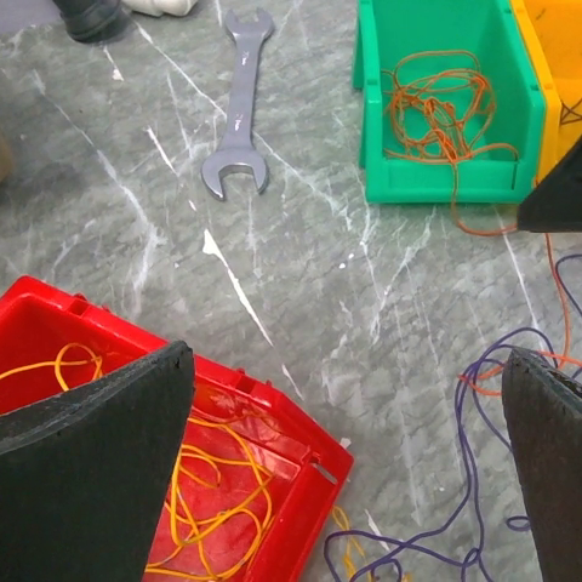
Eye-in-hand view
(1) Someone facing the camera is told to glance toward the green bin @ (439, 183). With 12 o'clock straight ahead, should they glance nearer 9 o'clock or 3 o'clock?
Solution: 9 o'clock
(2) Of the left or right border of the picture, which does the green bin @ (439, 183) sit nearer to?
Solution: right
